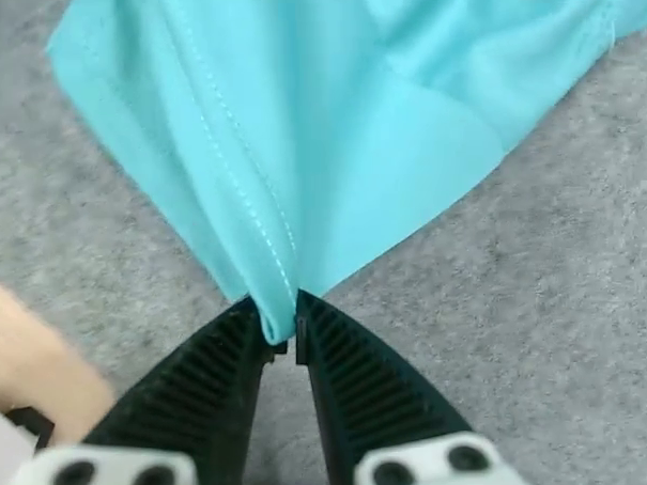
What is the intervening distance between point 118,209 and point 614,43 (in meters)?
0.200

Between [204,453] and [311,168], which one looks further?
[311,168]

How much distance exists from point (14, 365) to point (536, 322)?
0.225 meters

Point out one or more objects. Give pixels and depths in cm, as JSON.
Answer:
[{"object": "shirt", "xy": [340, 126], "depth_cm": 17.1}]

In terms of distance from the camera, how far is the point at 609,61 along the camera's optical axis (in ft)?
0.647

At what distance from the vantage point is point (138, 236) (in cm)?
18.3

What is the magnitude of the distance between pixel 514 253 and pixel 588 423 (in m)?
0.116

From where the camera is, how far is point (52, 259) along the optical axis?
0.178 meters

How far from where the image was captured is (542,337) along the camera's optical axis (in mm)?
237

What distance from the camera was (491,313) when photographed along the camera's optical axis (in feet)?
0.744

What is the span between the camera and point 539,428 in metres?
0.256

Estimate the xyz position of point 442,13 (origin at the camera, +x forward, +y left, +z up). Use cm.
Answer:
(16.9, -4.1, 8.0)

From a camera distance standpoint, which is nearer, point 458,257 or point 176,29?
point 176,29

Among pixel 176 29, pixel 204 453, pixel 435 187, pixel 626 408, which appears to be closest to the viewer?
pixel 204 453

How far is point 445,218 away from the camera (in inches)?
8.10

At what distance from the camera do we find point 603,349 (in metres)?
0.248

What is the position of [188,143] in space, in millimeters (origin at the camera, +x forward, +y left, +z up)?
(152, 42, 31)

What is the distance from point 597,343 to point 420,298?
102 millimetres
